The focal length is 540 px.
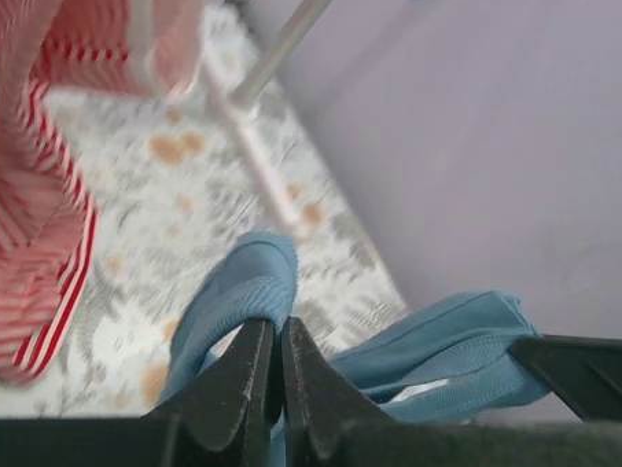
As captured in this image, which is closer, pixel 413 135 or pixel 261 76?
pixel 261 76

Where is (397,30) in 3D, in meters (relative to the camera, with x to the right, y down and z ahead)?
(0.111, -0.261, 0.716)

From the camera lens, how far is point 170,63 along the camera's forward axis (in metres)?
0.28

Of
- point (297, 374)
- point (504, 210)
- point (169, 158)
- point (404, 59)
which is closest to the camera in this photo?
point (297, 374)

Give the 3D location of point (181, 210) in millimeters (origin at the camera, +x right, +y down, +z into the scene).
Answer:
(-133, -23, 551)

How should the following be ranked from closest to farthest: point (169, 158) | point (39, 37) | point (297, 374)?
1. point (297, 374)
2. point (39, 37)
3. point (169, 158)

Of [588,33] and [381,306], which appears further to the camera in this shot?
[381,306]

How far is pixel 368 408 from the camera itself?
0.275 feet

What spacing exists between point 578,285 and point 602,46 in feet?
0.85

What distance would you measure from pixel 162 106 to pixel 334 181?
0.960ft

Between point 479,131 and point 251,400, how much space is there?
643mm

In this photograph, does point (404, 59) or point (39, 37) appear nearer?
point (39, 37)

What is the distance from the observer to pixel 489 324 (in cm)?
32.8

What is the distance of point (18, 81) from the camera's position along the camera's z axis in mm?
277

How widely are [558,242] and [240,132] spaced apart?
1.292ft

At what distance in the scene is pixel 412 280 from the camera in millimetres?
763

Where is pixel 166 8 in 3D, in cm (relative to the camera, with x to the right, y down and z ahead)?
(-6.9, -10.7, 25.8)

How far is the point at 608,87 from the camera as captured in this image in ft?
1.92

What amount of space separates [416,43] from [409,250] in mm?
271

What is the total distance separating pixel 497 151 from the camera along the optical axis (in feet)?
2.18

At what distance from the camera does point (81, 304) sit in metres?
0.43

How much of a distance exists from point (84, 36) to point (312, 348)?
0.23 m

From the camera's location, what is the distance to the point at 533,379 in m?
0.30
